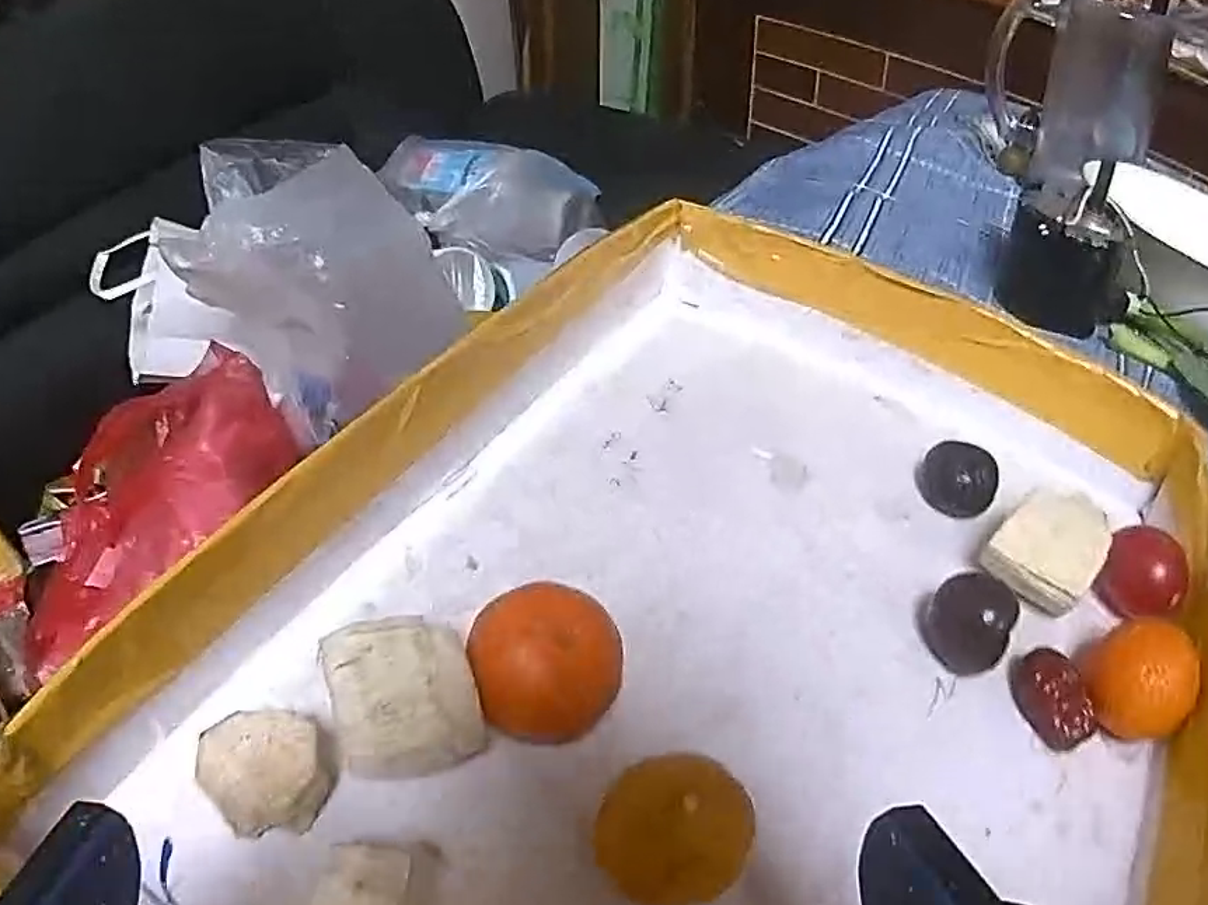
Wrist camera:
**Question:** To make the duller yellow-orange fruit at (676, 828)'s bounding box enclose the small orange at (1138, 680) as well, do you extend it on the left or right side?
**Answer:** right

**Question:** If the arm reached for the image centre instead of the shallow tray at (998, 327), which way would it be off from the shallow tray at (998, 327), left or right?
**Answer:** left

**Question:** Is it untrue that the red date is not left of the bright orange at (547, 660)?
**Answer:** no

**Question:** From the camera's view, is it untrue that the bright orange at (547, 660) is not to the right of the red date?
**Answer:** no

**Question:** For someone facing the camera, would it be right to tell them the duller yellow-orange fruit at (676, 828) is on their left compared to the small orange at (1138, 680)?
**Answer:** no

